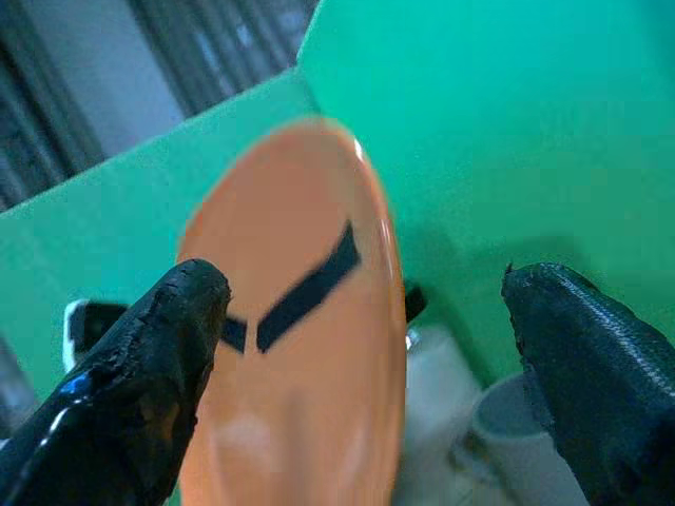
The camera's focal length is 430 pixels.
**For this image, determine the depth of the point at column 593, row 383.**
69 mm.

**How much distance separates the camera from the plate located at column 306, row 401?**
192 mm.

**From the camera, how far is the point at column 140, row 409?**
63 mm.

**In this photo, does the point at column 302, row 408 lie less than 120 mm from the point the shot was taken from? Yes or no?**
No.

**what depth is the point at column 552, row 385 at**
82 mm.

